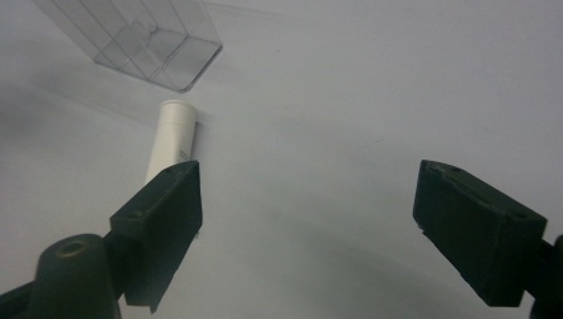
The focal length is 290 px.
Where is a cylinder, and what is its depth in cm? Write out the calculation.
Pixel: (171, 137)
Opposite edges: (154, 140), (191, 147)
Size in the image = √((191 − 154)² + (147 − 140)²) = 38 px
Actual size ≈ 2.3 cm
Distance = focal length × actual size / size in the image = 290 × 2.3 / 38 = 17.6 cm
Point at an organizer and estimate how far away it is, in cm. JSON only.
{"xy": [142, 44], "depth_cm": 19.2}
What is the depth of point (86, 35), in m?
0.226
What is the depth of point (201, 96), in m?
0.227
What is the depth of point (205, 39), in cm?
25.5
